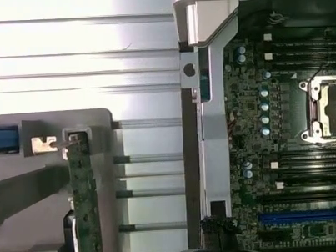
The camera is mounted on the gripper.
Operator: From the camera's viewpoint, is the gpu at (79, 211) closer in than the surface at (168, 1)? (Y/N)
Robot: Y
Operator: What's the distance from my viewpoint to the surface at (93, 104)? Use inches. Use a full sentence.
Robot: The estimated depth of the surface at (93, 104) from the camera is 15.1 in.
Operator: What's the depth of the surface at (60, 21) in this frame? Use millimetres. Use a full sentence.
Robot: The surface at (60, 21) appears at a camera distance of 385 mm.
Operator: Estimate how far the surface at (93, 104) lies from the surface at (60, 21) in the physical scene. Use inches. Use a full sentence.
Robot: The segment joining the surface at (60, 21) and the surface at (93, 104) has a length of 4.0 in.
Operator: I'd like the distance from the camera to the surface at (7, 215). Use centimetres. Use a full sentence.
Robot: Relative to the camera, the surface at (7, 215) sits at a depth of 26.5 cm.
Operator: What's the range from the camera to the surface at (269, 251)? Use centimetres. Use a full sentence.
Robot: From the viewpoint of this photo, the surface at (269, 251) is 35.2 cm away.
